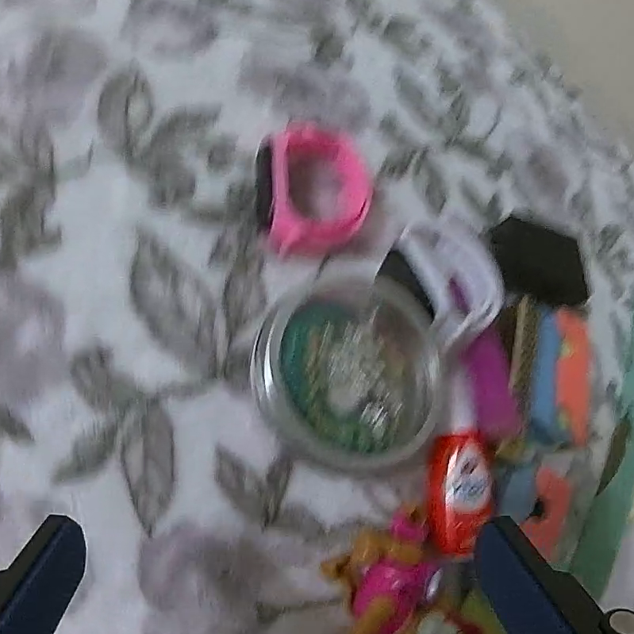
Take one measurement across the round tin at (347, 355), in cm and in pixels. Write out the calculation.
Physical size ≈ 6.7 cm
Endpoints: (347, 277), (347, 471)
Size in pixels = 471 - 277 = 194 px
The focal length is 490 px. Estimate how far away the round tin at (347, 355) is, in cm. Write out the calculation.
Distance from the camera = focal length * physical size / size in pixels = 490 * 6.7 / 194 = 16.9 cm
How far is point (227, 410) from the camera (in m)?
0.176
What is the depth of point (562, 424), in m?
0.208
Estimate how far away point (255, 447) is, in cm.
17.7
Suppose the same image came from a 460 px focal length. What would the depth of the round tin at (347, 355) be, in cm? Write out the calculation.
Distance from the camera = focal length * physical size / size in pixels = 460 * 6.7 / 194 = 15.9 cm
